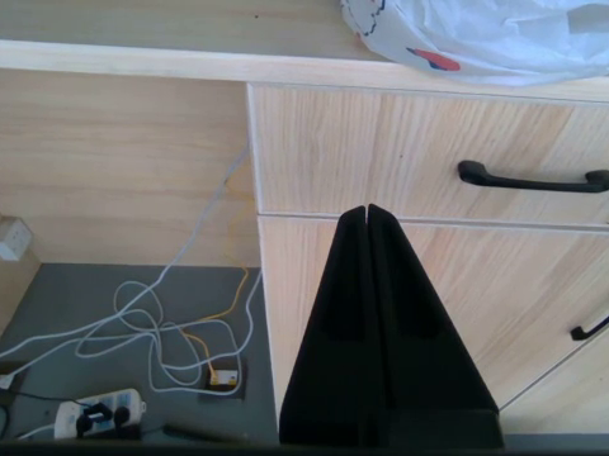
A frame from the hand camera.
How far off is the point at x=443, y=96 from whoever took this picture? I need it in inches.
Its depth is about 10.3 in.
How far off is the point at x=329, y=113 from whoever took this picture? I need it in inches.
Its depth is about 10.9 in.
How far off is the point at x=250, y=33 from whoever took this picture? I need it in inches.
Its depth is about 10.4 in.
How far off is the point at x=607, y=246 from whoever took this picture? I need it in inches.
Its depth is about 14.4 in.
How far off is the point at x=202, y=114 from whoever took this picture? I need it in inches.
Its depth is about 32.4 in.
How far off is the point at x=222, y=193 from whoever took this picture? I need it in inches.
Its depth is about 38.8 in.
